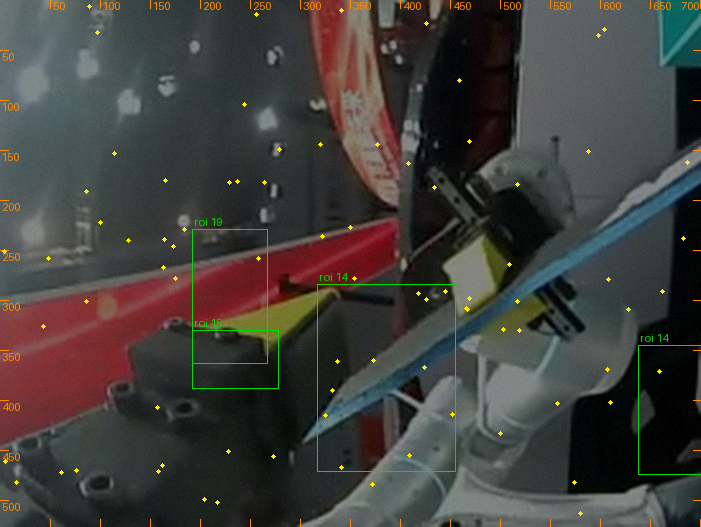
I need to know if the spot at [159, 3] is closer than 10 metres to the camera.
yes

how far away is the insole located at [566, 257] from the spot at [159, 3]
Estimated: 6.29 metres.

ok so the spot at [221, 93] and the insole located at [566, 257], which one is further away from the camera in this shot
The spot at [221, 93], I'd say.

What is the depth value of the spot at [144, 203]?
Maybe 5.93 metres.

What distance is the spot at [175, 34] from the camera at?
Around 5.66 metres.

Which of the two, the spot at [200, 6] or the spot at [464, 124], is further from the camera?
The spot at [200, 6].

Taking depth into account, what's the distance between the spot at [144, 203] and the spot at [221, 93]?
It comes to 1.67 metres.

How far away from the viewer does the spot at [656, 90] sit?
Estimated at 2.22 metres.

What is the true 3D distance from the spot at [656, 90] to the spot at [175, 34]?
It's about 5.23 metres.

